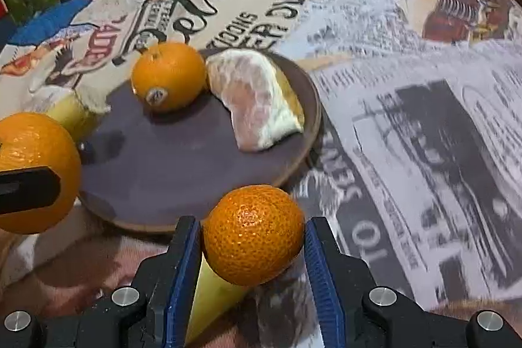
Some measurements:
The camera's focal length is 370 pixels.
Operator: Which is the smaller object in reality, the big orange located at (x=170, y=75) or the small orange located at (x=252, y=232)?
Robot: small orange
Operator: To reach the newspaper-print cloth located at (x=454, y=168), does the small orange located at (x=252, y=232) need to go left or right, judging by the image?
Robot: right
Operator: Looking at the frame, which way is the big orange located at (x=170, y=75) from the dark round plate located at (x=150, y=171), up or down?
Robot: up
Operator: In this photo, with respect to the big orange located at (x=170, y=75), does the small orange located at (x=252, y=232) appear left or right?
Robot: right
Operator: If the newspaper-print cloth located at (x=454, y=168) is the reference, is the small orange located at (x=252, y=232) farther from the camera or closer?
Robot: closer
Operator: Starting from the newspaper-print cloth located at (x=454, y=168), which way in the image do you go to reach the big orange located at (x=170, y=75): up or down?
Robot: up
